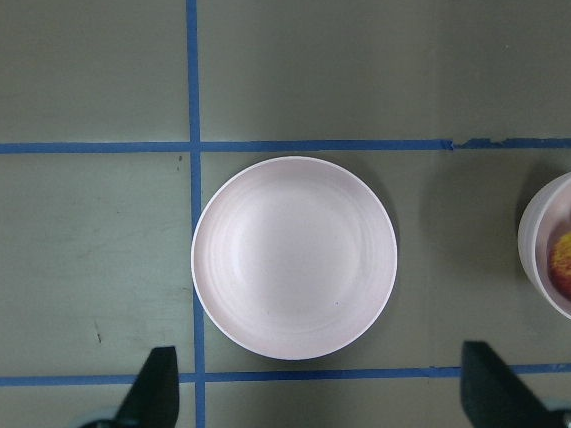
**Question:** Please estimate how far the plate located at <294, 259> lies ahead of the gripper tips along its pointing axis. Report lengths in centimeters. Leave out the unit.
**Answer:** 30.9

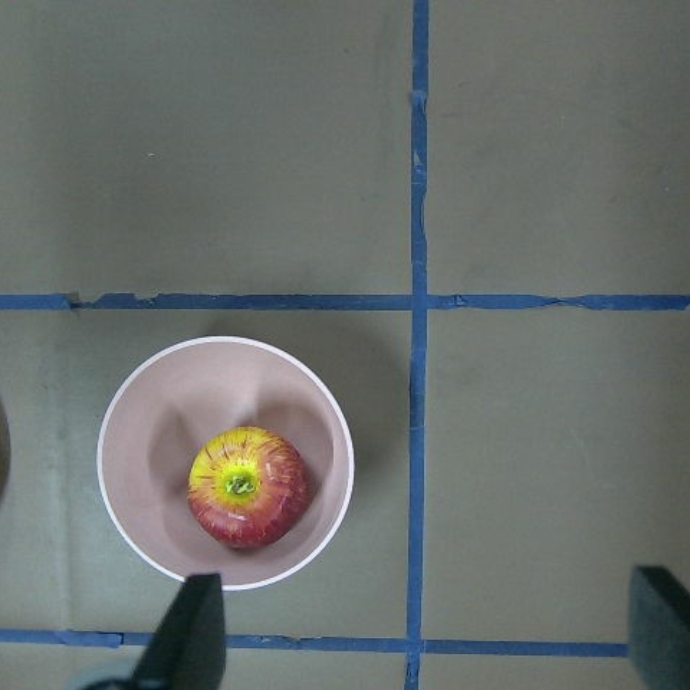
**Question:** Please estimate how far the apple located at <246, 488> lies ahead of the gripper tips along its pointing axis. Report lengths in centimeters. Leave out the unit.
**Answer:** 22.4

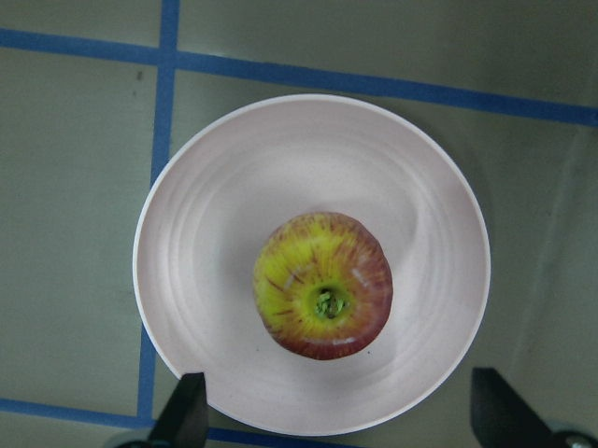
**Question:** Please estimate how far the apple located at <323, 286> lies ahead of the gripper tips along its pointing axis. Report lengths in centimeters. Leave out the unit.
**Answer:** 4.0

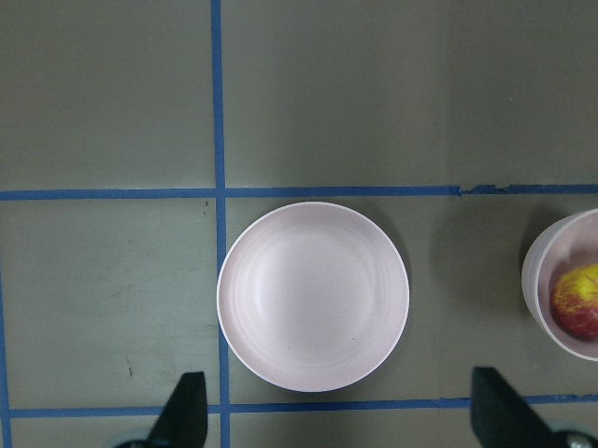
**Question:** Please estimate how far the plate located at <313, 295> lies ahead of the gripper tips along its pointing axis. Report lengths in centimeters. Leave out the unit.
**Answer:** 30.8

